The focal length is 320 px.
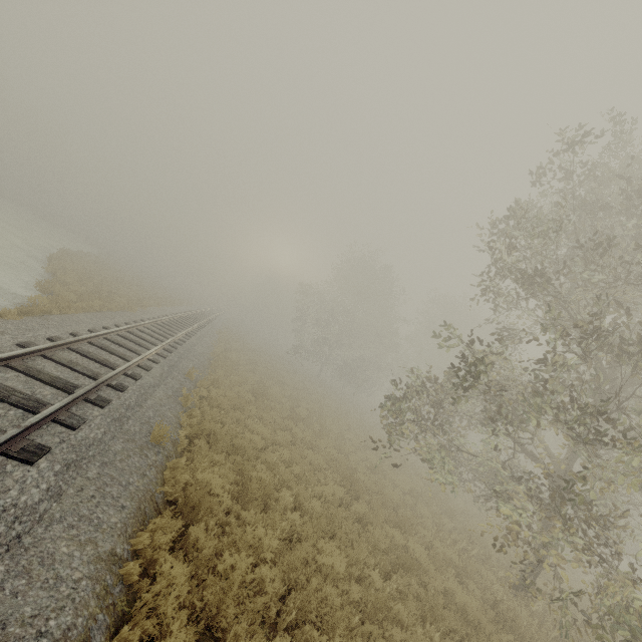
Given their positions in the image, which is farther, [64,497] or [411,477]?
[411,477]

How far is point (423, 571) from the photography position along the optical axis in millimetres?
8422

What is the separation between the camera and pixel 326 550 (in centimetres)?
660

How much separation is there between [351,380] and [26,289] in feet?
95.1

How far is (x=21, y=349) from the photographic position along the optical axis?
736 centimetres

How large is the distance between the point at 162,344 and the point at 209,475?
27.2ft

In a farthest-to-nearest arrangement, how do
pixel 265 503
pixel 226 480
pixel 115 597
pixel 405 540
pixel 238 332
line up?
1. pixel 238 332
2. pixel 405 540
3. pixel 265 503
4. pixel 226 480
5. pixel 115 597

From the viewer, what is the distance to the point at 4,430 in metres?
4.73

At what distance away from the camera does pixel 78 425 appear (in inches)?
227

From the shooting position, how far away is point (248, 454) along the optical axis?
9.71 meters

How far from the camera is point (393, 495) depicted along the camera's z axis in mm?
12562

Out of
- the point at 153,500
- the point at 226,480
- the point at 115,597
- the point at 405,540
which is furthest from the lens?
the point at 405,540

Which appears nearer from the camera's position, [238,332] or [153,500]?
[153,500]

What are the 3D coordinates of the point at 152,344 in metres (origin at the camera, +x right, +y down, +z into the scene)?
(-7.17, 1.01, 13.70)

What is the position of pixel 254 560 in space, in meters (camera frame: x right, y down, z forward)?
(-1.14, 4.10, 5.50)

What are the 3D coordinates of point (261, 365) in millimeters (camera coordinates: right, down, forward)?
(-4863, 3637, 26156)

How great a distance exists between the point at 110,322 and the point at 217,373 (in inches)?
214

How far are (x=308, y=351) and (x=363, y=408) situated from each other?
10.0 m

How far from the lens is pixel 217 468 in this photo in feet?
24.8

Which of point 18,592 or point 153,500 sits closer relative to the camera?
point 18,592
